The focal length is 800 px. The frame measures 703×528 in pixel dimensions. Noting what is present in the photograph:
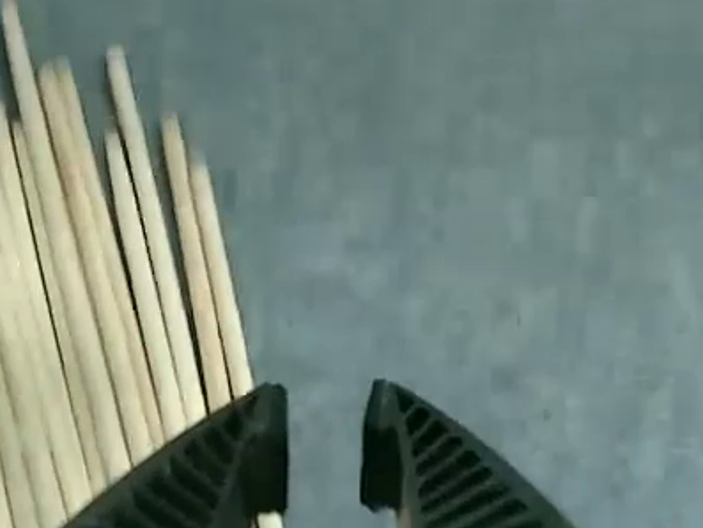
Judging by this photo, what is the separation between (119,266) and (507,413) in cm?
12.0

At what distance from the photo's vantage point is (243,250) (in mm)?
243

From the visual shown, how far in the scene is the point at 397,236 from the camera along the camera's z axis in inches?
10.08

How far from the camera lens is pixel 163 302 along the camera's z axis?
227 mm

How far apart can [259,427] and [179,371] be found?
106 millimetres

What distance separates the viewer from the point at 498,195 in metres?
0.27

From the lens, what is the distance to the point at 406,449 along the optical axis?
0.11m

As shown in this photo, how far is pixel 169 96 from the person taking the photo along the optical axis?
0.27 m

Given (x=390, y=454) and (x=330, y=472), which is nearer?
(x=390, y=454)

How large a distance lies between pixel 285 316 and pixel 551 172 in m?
0.11

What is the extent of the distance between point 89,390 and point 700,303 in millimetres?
194

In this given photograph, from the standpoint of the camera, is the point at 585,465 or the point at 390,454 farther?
the point at 585,465

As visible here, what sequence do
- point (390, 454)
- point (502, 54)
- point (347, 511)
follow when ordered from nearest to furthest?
point (390, 454), point (347, 511), point (502, 54)

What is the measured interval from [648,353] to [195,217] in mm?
148

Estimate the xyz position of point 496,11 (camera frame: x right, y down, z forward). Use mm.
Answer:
(57, -99, 313)

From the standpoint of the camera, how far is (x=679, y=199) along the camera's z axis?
0.28m

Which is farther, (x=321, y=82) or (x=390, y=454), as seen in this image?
(x=321, y=82)

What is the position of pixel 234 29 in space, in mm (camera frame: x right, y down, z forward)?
(-42, -84, 285)

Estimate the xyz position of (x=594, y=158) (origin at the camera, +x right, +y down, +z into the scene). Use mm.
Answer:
(87, -38, 286)

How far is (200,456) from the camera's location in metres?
0.11

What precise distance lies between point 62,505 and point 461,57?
0.666 ft

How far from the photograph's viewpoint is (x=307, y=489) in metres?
0.21

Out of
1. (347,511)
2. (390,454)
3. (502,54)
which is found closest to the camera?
(390,454)
